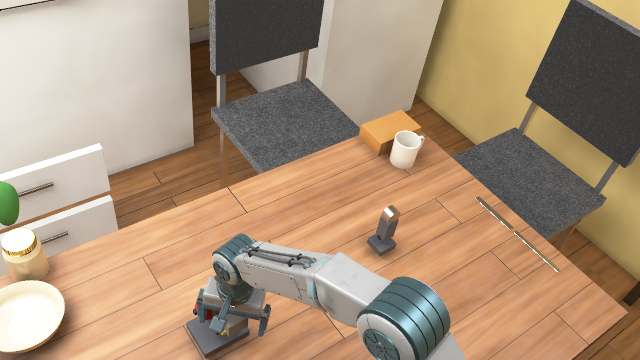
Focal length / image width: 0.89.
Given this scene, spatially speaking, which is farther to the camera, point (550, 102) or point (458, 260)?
point (550, 102)

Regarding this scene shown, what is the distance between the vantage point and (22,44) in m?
1.953

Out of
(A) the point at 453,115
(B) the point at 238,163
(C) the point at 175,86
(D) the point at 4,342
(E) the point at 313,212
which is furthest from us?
(A) the point at 453,115

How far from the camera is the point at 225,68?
2.087 metres

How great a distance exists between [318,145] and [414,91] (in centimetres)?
112.3

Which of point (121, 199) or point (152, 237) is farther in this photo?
point (121, 199)

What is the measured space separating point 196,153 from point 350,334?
162.8cm

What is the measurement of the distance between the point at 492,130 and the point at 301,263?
2.313 meters

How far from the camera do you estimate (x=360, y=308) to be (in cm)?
74.3

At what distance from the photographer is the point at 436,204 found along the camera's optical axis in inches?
65.33

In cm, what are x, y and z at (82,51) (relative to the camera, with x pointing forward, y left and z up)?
(210.1, 87.2, 47.2)

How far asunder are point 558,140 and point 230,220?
174.0 cm

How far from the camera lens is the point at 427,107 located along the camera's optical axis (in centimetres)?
322.3

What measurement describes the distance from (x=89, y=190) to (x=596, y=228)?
2.165m

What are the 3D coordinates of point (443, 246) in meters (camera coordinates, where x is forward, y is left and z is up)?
(1.551, -0.335, -0.180)

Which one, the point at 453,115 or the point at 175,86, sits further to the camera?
the point at 453,115

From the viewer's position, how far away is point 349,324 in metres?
0.783

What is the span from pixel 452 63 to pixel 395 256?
1.748 meters

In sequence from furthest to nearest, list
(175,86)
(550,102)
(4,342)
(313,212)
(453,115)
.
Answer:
(453,115), (175,86), (550,102), (313,212), (4,342)

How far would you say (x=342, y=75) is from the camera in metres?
2.635

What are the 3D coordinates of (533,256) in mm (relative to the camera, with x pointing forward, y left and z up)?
(1567, -584, -209)

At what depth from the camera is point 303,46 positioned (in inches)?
88.72

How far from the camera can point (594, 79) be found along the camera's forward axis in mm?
1985
